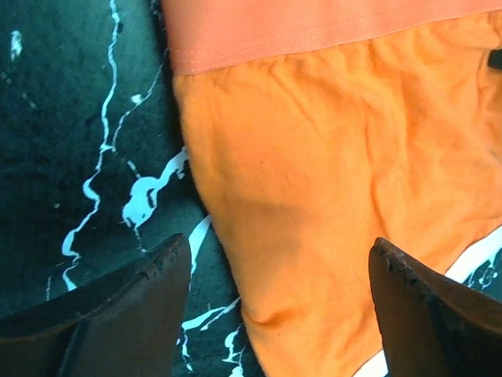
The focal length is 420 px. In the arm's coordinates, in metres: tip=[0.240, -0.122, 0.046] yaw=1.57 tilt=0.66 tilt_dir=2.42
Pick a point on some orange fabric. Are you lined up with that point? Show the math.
Orange fabric: pixel (299, 5)
Going straight down, the gripper lands at: (254, 220)
Error right in the image ≈ 0.019 m
Error up in the image ≈ 0.079 m
Image right, in the arm's axes = (cos(yaw), sin(yaw)) = (cos(1.57), sin(1.57)) = (0.001, 1.000)
Image up, in the arm's axes = (-sin(yaw), cos(yaw)) = (-1.000, 0.001)
Move = error right × image right + error up × image up = 0.019 × (0.001, 1.000) + 0.079 × (-1.000, 0.001) = (-0.079, 0.019) m
New position = tip + move = (0.240, -0.122) + (-0.079, 0.019) = (0.161, -0.103) m
Distance to move = √((-0.079)² + 0.019²) = 0.081 m
Lined up (within 0.02 m)? 0.081 ≥ 0.02, so no
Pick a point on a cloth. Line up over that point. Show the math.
Cloth: pixel (364, 137)
Going straight down, the gripper lands at: (254, 220)
Error right in the image ≈ 0.051 m
Error up in the image ≈ 0.028 m
Image right, in the arm's axes = (cos(yaw), sin(yaw)) = (cos(1.57), sin(1.57)) = (0.001, 1.000)
Image up, in the arm's axes = (-sin(yaw), cos(yaw)) = (-1.000, 0.001)
Move = error right × image right + error up × image up = 0.051 × (0.001, 1.000) + 0.028 × (-1.000, 0.001) = (-0.028, 0.051) m
New position = tip + move = (0.240, -0.122) + (-0.028, 0.051) = (0.212, -0.071) m
Distance to move = √((-0.028)² + 0.051²) = 0.058 m
Already lined up (within 0.02 m)? 0.058 ≥ 0.02, so no
